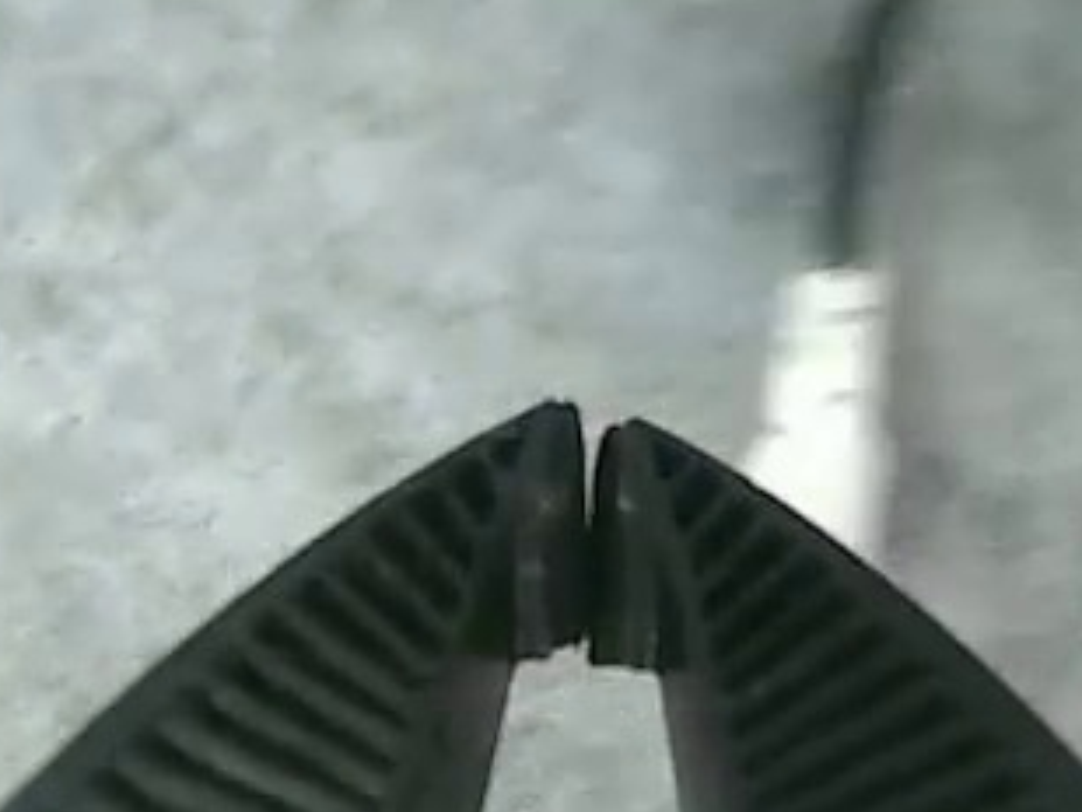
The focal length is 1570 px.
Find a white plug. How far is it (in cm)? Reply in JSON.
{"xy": [821, 453], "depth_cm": 15.4}
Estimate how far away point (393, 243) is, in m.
0.145
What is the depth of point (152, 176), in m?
0.142
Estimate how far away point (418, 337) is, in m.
0.149
